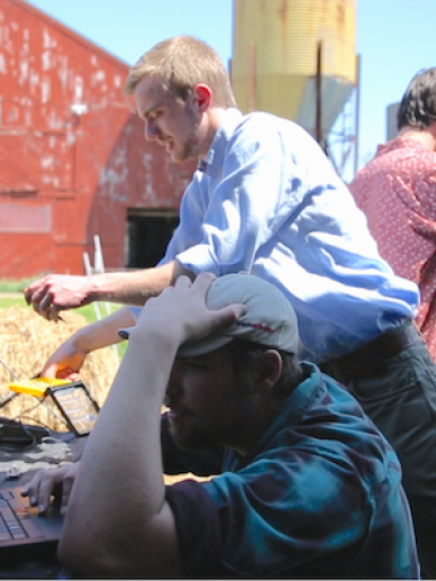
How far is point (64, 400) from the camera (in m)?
2.60
